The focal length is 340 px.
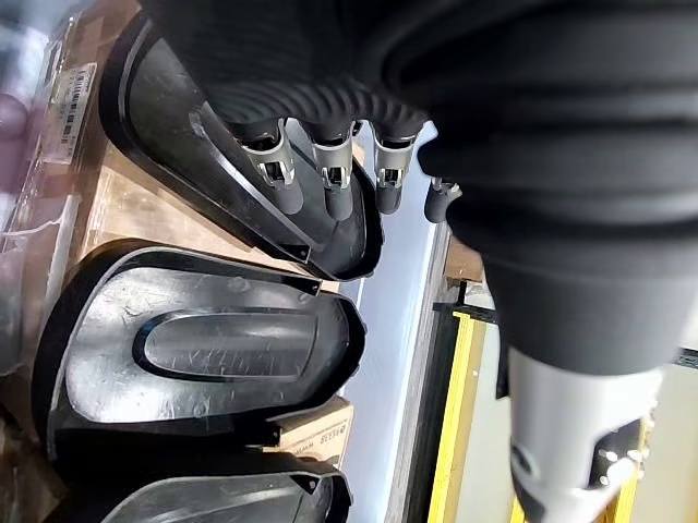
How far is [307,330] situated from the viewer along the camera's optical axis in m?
0.394

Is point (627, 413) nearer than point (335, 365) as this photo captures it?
Yes

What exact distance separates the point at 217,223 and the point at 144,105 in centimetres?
9.7

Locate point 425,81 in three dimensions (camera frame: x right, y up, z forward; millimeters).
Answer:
(11, 33, 56)

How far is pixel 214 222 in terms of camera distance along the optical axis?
11.36 inches

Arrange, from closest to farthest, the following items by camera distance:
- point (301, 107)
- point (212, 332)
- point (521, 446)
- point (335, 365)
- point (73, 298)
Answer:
1. point (521, 446)
2. point (301, 107)
3. point (73, 298)
4. point (212, 332)
5. point (335, 365)

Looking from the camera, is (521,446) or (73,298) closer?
(521,446)

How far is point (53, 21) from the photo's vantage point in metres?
0.322

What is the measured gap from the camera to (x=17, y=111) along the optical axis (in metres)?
0.316

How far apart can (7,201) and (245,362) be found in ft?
0.806

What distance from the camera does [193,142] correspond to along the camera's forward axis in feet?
0.830

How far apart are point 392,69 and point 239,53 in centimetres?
3.5

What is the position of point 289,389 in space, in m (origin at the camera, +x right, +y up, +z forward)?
(-0.075, -0.121, 0.380)

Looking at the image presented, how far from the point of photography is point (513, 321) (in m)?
0.062

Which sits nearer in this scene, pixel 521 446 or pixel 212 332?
pixel 521 446

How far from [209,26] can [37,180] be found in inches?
12.04

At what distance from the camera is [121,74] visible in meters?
0.200

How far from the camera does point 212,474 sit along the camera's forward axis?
8.88 inches

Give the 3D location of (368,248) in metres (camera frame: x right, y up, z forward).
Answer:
(0.016, 0.045, 0.479)

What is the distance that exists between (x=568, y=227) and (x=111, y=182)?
0.893 feet

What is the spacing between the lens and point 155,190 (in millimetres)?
252

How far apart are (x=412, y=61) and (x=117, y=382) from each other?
0.918 feet

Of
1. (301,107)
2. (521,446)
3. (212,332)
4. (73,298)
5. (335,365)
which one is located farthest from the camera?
(335,365)
